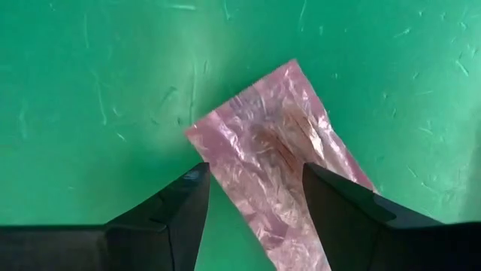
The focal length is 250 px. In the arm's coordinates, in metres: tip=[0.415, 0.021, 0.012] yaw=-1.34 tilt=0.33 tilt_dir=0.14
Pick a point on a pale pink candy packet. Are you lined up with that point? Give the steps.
Pale pink candy packet: pixel (289, 105)
Going straight down, the gripper lands at: (261, 173)
Error right in the picture ≈ 0.014 m
Error up in the picture ≈ 0.033 m
Picture right, in the arm's axes = (cos(yaw), sin(yaw)) = (cos(-1.34), sin(-1.34)) = (0.229, -0.973)
Picture up, in the arm's axes = (-sin(yaw), cos(yaw)) = (0.973, 0.229)
Move = error right * picture right + error up * picture up = 0.014 * (0.229, -0.973) + 0.033 * (0.973, 0.229) = (0.035, -0.006) m
New position = tip + move = (0.415, 0.021) + (0.035, -0.006) = (0.450, 0.015) m
Distance to move = sqrt(0.035^2 + (-0.006)^2) = 0.036 m
Lined up (within 0.02 m)? 0.036 >= 0.02, so no
